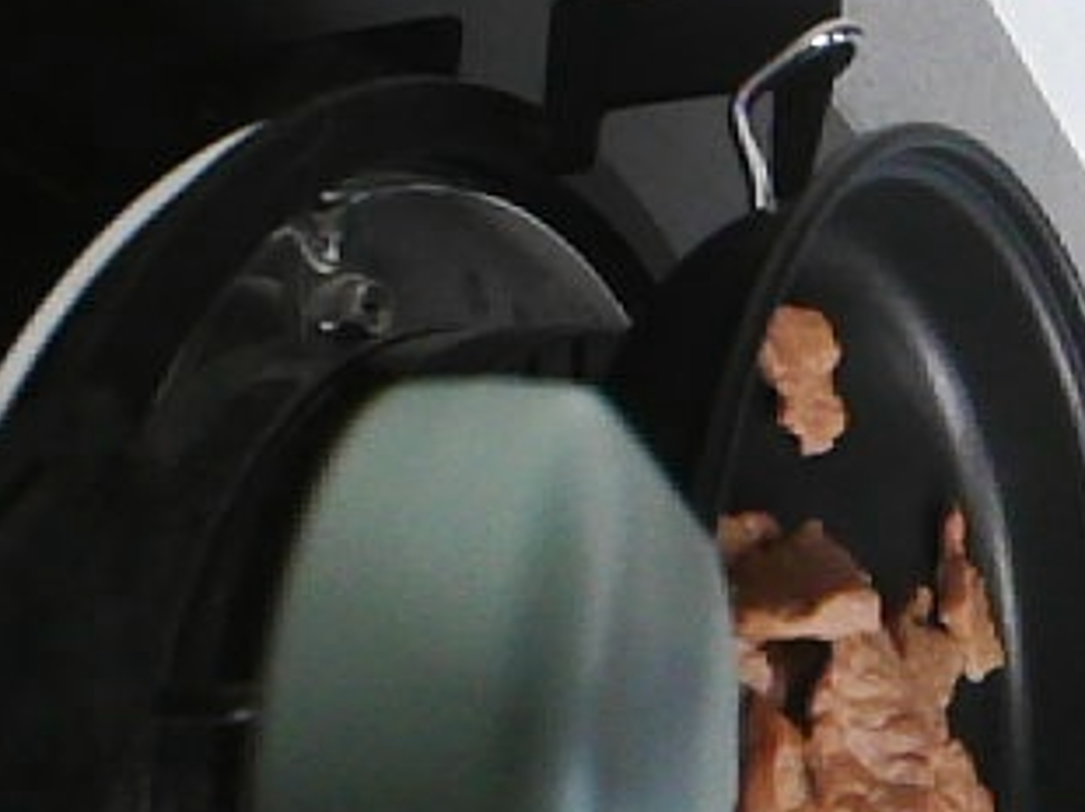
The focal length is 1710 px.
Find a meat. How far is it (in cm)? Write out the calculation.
Position in the image: (799, 351)
Opposite edges: (797, 305), (806, 451)
Size in pixels = √((806 − 797)² + (451 − 305)²) = 146 px
Physical size ≈ 2.0 cm
Depth = focal length × physical size ÷ size in pixels = 1710 × 2.0 ÷ 146 = 23.4 cm
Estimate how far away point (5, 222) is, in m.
0.197
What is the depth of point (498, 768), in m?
0.092
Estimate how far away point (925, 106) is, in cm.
47.8
